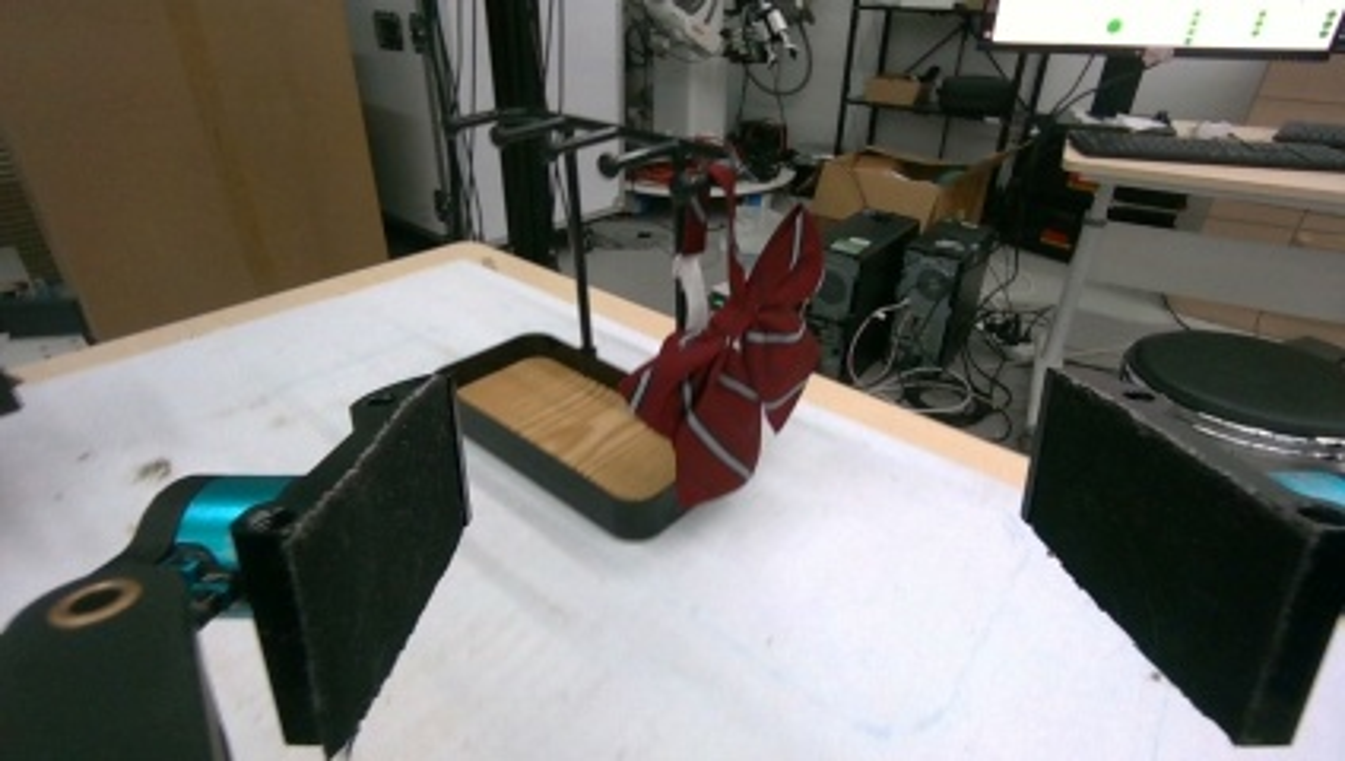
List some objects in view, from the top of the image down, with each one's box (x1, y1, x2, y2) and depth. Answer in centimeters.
- cardboard box: [0, 0, 387, 339]; 165.2 cm
- cardboard box: [863, 73, 929, 105]; 287.3 cm
- black jewelry stand: [447, 114, 723, 539]; 48.9 cm
- black keyboard: [1069, 130, 1345, 171]; 124.9 cm
- cardboard box: [812, 146, 1009, 228]; 239.5 cm
- white desk: [1028, 146, 1345, 425]; 148.8 cm
- white desk: [628, 165, 796, 206]; 293.3 cm
- red striped tie: [619, 206, 825, 507]; 33.5 cm
- black computer tower: [806, 209, 920, 384]; 162.1 cm
- black computer tower: [891, 222, 999, 368]; 168.3 cm
- white desk: [0, 247, 1345, 761]; 34.3 cm
- black stool: [1123, 330, 1345, 460]; 95.3 cm

